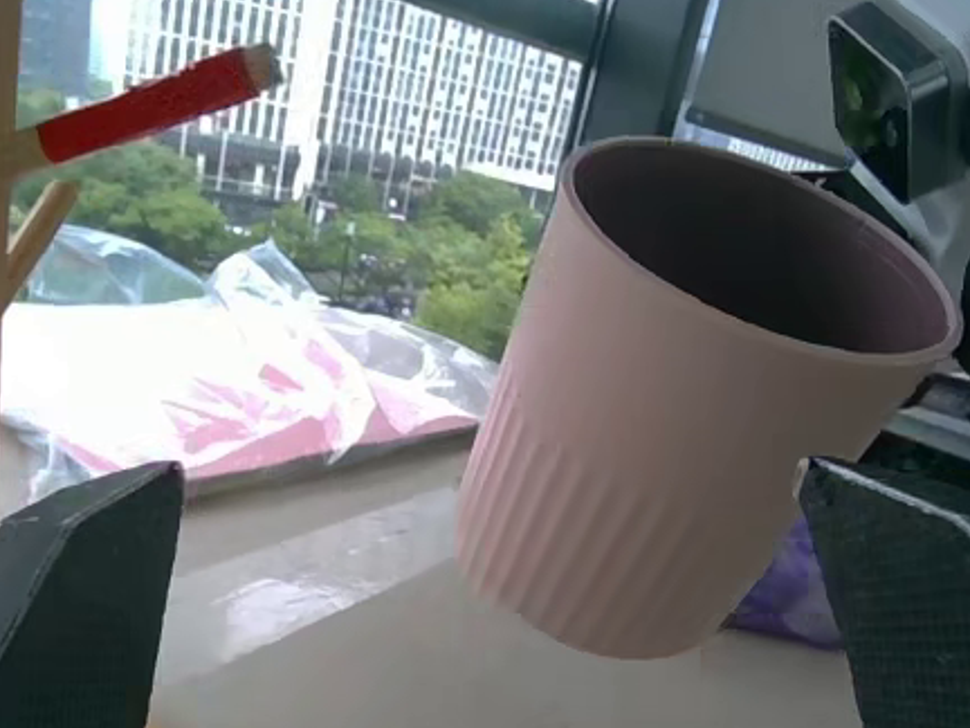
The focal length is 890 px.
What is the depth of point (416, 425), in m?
0.553
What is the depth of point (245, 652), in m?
0.331
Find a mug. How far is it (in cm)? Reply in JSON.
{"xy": [589, 479], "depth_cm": 18.7}
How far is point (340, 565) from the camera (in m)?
0.412
